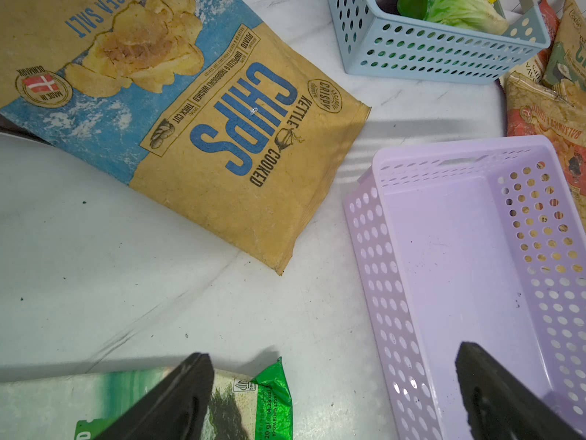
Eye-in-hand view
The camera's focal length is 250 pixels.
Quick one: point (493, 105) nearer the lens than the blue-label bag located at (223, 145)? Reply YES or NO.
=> NO
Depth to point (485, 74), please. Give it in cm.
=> 33.6 cm
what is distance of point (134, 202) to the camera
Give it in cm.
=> 21.5 cm
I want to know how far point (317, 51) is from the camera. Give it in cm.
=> 29.2 cm
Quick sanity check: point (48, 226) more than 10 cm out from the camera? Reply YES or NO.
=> YES
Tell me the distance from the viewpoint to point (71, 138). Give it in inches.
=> 7.7 in
